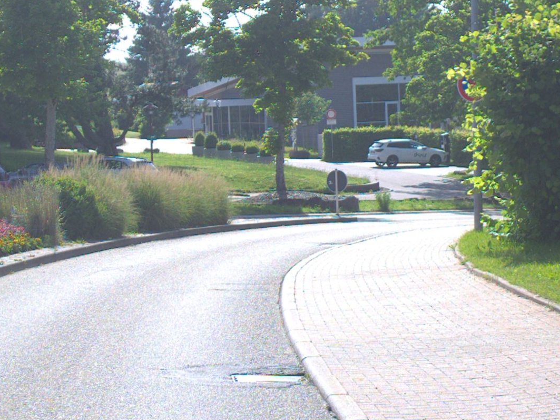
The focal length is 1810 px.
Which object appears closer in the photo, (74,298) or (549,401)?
(549,401)

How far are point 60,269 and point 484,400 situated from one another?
14.2 m

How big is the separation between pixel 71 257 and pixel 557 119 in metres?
7.57

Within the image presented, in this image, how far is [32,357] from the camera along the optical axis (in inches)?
532

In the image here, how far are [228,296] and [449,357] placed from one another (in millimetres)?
6711

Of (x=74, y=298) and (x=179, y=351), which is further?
(x=74, y=298)

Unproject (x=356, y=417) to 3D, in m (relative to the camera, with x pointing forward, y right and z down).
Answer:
(10.14, 0.43, 1.15)

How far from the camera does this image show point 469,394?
36.3ft

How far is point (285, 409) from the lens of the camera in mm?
10793

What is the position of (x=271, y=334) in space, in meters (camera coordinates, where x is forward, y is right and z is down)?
(15.17, -0.08, 1.04)

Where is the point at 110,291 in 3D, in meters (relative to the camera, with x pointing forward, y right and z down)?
(20.27, -1.90, 0.91)

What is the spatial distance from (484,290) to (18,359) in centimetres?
622

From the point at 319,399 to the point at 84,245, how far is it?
17.1 m

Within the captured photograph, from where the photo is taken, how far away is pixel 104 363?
13.1m

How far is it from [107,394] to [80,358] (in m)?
2.08

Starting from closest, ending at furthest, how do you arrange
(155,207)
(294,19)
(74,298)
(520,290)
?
(520,290), (74,298), (155,207), (294,19)

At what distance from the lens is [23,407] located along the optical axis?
10.8 metres

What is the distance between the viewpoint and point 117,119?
238 feet

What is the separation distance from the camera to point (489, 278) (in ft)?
65.0

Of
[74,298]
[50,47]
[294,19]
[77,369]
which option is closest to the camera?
[77,369]

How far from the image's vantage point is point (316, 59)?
59633 mm

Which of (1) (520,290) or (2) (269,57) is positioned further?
(2) (269,57)

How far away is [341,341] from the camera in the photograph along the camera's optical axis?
1419cm
